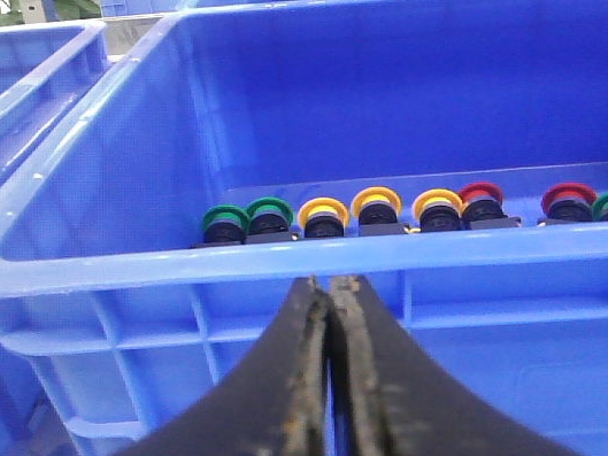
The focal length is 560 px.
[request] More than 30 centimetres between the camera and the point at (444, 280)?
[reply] No.
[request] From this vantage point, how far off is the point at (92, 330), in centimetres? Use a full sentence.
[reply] The camera sees the point at (92, 330) at a depth of 19.0 centimetres.
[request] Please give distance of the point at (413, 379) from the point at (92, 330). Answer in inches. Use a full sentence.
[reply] Taking depth into account, the point at (413, 379) and the point at (92, 330) are 5.5 inches apart.
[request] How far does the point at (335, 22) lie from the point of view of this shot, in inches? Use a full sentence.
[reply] The point at (335, 22) has a depth from the camera of 16.8 inches.
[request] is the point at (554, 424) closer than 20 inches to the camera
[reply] Yes.
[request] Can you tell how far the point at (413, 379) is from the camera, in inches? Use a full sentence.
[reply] The point at (413, 379) has a depth from the camera of 3.2 inches.
